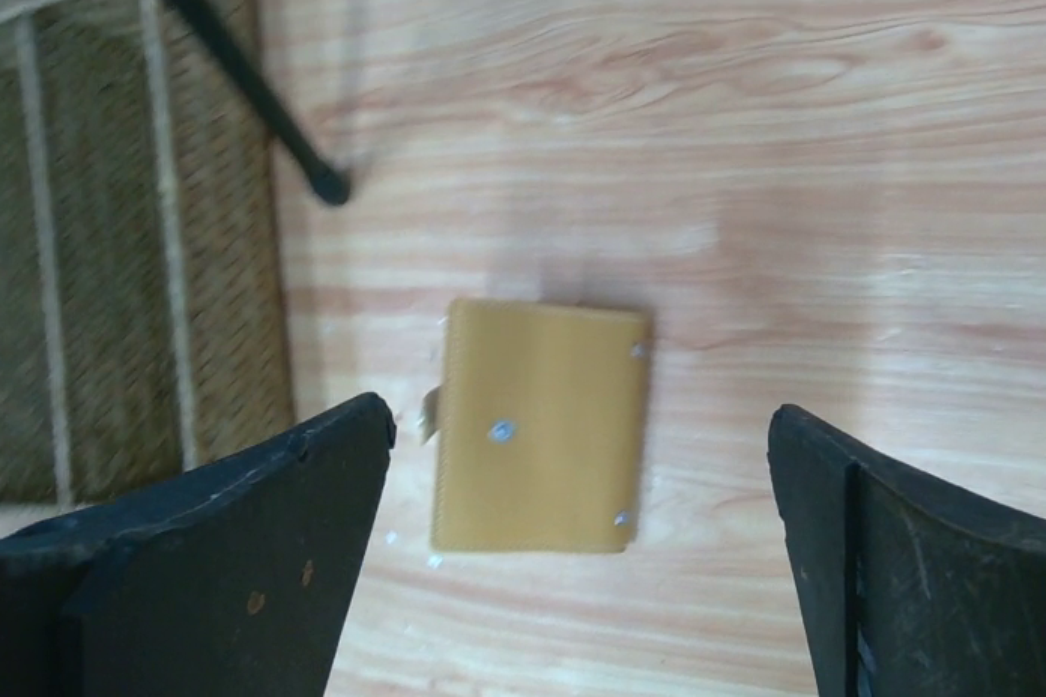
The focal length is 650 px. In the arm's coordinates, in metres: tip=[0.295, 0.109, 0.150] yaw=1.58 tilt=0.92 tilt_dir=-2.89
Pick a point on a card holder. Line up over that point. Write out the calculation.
Card holder: at (544, 388)
Spot straight below the gripper: (688, 374)
Gap right in the image ≈ -0.052 m
Gap up in the image ≈ -0.005 m
Image right, in the arm's axes = (cos(yaw), sin(yaw)) = (cos(1.58), sin(1.58)) = (-0.009, 1.000)
Image up, in the arm's axes = (-sin(yaw), cos(yaw)) = (-1.000, -0.009)
Move = gap right · image right + gap up · image up = -0.052 · (-0.009, 1.000) + (-0.005) · (-1.000, -0.009) = (0.005, -0.052) m
New position = tip + move = (0.295, 0.109) + (0.005, -0.052) = (0.300, 0.057) m
Distance to move = √(0.005² + (-0.052)²) = 0.052 m
Already lined up (within 0.02 m)? 0.052 ≥ 0.02, so no
